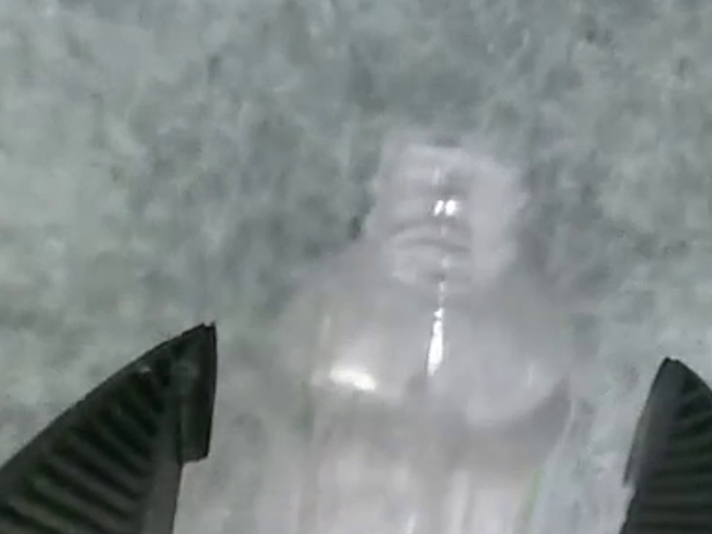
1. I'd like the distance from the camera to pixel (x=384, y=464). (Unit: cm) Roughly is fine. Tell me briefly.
Looks like 15 cm.
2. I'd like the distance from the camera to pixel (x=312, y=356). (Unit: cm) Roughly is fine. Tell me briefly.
Looks like 14 cm.
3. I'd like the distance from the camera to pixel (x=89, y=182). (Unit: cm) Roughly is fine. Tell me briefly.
Looks like 12 cm.
